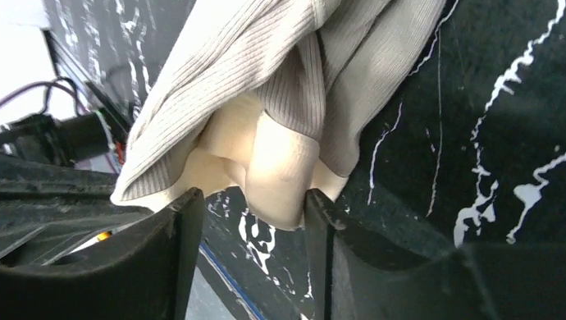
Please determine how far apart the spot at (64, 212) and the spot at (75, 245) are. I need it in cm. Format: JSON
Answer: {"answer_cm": 3.5}
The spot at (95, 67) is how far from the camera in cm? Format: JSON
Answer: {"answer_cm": 46.8}
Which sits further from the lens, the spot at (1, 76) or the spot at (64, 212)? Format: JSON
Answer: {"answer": "spot at (1, 76)"}
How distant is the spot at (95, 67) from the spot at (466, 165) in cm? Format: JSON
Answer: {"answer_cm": 48.3}
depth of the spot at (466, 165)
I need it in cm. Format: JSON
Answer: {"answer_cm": 12.8}
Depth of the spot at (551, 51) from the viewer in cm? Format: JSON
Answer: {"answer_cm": 9.8}
